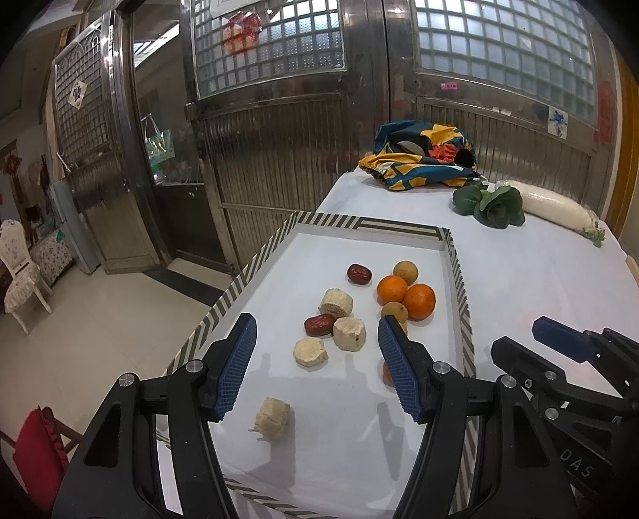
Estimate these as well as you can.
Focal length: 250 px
Q1. At what distance from the camera does the spot at pixel (460, 247) appear? In meters, please. No need to be exact. Number only.
A1. 0.32

Q2. What's the z-distance of the spot at pixel (225, 253) from the camera? In meters, please. No need to be exact. Number only.
A2. 1.27

Q3. I want to know how far the spot at pixel (398, 91) is from the spot at pixel (225, 253). In meters, please. No need to be exact. Number only.
A3. 1.11

Q4. Between the spot at pixel (346, 117) and the spot at pixel (155, 359), which is nearer the lens?
A4. spot at pixel (346, 117)

Q5. Depth estimate for the spot at pixel (398, 91), please. In meters, please. No need to be exact. Number only.
A5. 0.54

Q6. Looking at this photo, is the spot at pixel (368, 223) farther from the camera than the spot at pixel (510, 175)?
A6. Nope

